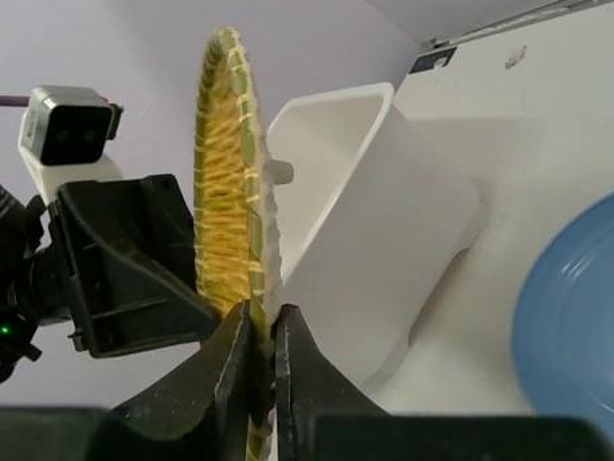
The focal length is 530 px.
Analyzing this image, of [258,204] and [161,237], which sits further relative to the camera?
[161,237]

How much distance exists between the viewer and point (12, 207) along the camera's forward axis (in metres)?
0.34

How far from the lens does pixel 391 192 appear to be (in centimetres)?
47.1

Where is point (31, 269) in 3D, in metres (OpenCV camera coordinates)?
(-0.186, 0.026, 0.346)

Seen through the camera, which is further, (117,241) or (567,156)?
(567,156)

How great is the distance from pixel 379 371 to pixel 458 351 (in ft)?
0.28

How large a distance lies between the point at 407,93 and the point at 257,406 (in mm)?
797

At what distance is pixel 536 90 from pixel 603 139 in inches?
5.35

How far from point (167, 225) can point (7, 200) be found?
119mm

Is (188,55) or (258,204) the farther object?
(188,55)

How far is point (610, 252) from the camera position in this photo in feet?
1.28

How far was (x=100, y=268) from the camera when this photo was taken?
0.958ft

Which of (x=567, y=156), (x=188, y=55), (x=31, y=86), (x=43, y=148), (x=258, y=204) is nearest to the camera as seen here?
(x=258, y=204)

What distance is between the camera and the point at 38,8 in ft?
2.38

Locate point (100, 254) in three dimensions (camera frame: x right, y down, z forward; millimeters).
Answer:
(-116, 14, 290)

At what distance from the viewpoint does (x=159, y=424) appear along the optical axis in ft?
0.22

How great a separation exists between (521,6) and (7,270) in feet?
2.24

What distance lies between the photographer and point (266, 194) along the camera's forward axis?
13.9 centimetres

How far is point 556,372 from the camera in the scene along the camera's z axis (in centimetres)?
37.2

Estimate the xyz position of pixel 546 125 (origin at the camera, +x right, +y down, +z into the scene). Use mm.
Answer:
(240, -104, 538)

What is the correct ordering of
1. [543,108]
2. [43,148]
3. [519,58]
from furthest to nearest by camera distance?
[519,58], [543,108], [43,148]

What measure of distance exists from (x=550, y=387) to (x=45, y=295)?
0.35 m

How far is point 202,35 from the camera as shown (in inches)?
31.77
